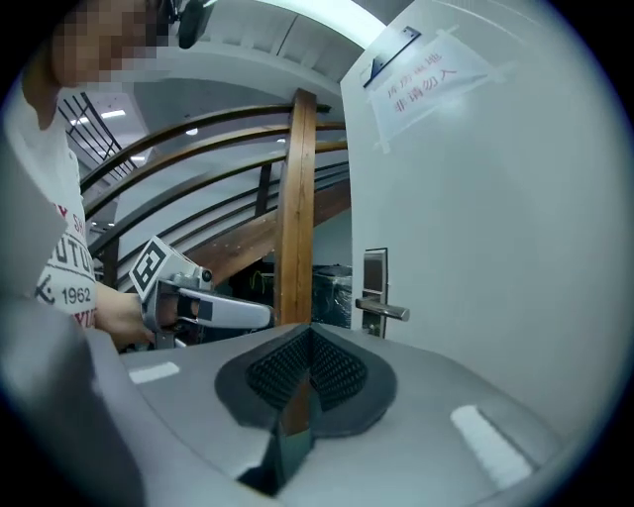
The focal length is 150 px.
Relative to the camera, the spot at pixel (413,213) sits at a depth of 0.277 metres.
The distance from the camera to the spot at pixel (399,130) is 0.288 metres.
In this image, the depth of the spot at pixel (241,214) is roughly 1.958 metres.
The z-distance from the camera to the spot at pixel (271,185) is 2.175 metres.
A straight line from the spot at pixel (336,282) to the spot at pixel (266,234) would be 0.590 metres long.
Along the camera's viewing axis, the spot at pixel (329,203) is 1.014 metres out.
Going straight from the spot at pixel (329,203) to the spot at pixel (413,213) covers 0.788 metres.
